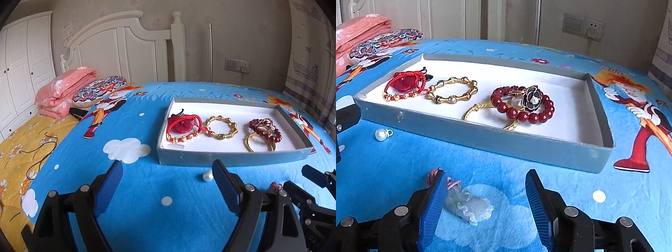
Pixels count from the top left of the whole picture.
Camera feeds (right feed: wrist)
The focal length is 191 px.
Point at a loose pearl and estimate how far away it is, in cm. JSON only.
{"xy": [380, 135], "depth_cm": 18.3}
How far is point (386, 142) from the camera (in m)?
0.19
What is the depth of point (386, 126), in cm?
20.8
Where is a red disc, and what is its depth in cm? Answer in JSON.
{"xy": [405, 84], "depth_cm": 25.7}
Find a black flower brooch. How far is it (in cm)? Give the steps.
Position in the image: (524, 103)
Edge pixels: (521, 96), (541, 100)
Size in the image = √((541 − 521)² + (100 − 96)²) = 20 px
True size ≈ 2.4 cm
Depth = focal length × true size / size in the image = 191 × 2.4 / 20 = 22.9 cm
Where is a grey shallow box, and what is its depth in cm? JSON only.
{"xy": [485, 137], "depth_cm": 16.6}
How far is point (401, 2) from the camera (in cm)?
94.2
